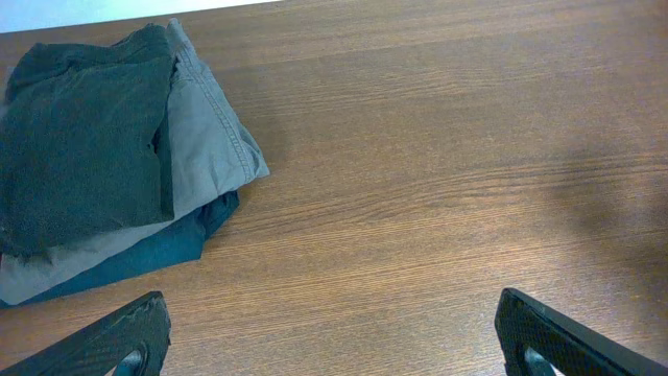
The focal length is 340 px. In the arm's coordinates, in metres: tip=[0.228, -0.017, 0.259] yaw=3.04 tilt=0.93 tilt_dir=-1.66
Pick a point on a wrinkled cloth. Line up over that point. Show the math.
Wrinkled cloth: at (87, 177)
Going straight down, the gripper lands at: (338, 348)
Offset right in the image ≈ -0.215 m
Offset up in the image ≈ 0.125 m
Image right, in the arm's axes = (cos(yaw), sin(yaw)) = (cos(3.04), sin(3.04)) = (-0.995, 0.101)
Image up, in the arm's axes = (-sin(yaw), cos(yaw)) = (-0.101, -0.995)
Move = offset right × image right + offset up × image up = -0.215 × (-0.995, 0.101) + 0.125 × (-0.101, -0.995) = (0.201, -0.146) m
Target = tip + move = (0.228, -0.017) + (0.201, -0.146) = (0.429, -0.163) m
Distance to move = √(0.201² + (-0.146)²) = 0.248 m
Already lined up (within 0.02 m)? 0.248 ≥ 0.02, so no
